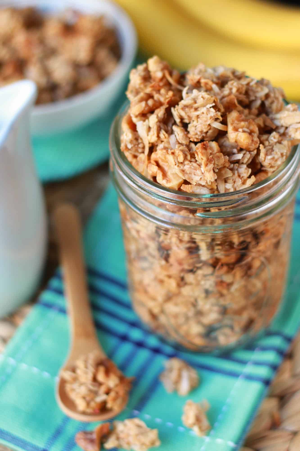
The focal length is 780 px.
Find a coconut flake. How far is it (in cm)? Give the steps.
Pixel: (143, 135)
Opposite edges: (139, 120), (147, 154)
Span in pixels = sqrt((147 - 139)**2 + (154 - 120)**2) = 35 px
Real span ~ 1.4 cm
Depth = focal length * real span / span in pixels = 780 * 1.4 / 35 = 31.2 cm
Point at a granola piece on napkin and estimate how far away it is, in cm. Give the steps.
Pixel: (179, 377)
Opposite edges: (164, 365), (194, 387)
Span in pixels = sqrt((194 - 164)**2 + (387 - 365)**2) = 37 px
Real span ~ 1.8 cm
Depth = focal length * real span / span in pixels = 780 * 1.8 / 37 = 37.9 cm
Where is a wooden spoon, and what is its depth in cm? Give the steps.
Pixel: (77, 308)
Opposite edges: (68, 203), (88, 420)
Span in pixels = sqrt((88 - 68)**2 + (420 - 203)**2) = 218 px
Real span ~ 11.0 cm
Depth = focal length * real span / span in pixels = 780 * 11.0 / 218 = 39.4 cm
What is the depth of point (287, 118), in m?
0.31
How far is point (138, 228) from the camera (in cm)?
33.9
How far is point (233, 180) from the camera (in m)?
0.30
